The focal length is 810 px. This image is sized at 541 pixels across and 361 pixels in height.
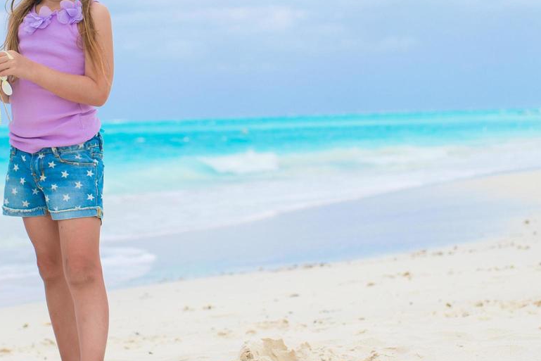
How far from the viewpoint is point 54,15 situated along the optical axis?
2.87 m

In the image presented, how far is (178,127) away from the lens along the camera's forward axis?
6675cm

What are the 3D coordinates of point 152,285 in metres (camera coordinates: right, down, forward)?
(-0.94, 0.84, 6.47)

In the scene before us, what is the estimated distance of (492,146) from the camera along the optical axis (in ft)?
83.1

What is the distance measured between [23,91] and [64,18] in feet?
1.04

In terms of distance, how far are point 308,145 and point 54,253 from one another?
92.9 ft

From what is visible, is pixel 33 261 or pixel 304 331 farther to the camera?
pixel 33 261

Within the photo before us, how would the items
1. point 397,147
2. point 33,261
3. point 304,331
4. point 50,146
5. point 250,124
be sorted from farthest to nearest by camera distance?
point 250,124
point 397,147
point 33,261
point 304,331
point 50,146

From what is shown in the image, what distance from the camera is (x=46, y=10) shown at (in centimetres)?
291

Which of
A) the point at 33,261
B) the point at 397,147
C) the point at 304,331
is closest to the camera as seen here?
the point at 304,331

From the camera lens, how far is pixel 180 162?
67.1ft

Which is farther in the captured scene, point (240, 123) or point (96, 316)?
point (240, 123)

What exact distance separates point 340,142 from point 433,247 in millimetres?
24681

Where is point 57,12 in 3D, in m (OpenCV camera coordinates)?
(-0.77, -0.61, 2.86)

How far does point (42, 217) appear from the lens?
302 cm

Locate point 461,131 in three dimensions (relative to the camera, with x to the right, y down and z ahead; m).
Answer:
(9.33, -2.42, 40.86)

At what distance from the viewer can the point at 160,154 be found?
24.8m

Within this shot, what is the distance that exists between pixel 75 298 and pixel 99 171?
0.48 metres

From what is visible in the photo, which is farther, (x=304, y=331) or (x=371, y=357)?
(x=304, y=331)

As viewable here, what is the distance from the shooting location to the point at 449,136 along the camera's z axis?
36.0 m

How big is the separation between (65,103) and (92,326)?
0.83m

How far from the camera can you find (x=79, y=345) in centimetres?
316

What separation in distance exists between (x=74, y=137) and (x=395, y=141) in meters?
30.6
